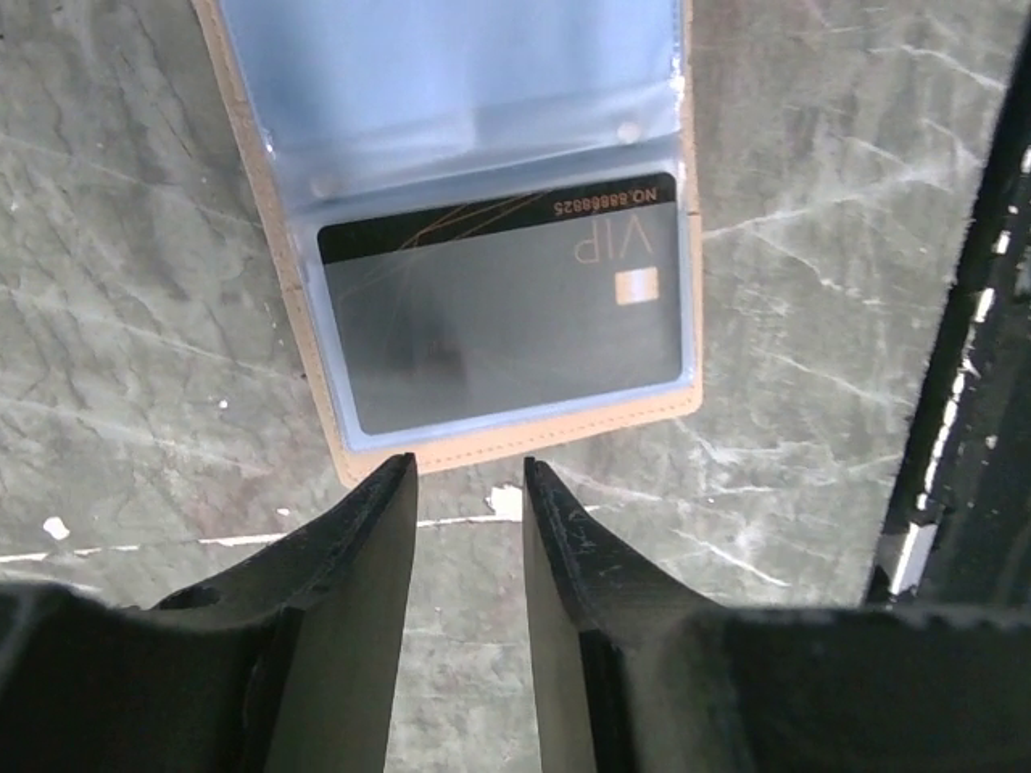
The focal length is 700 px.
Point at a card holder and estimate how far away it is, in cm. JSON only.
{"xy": [472, 173], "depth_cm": 15.8}
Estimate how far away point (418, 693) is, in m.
0.235
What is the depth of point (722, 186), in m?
0.177
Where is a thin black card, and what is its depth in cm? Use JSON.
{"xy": [506, 297], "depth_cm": 17.1}
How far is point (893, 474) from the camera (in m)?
0.227
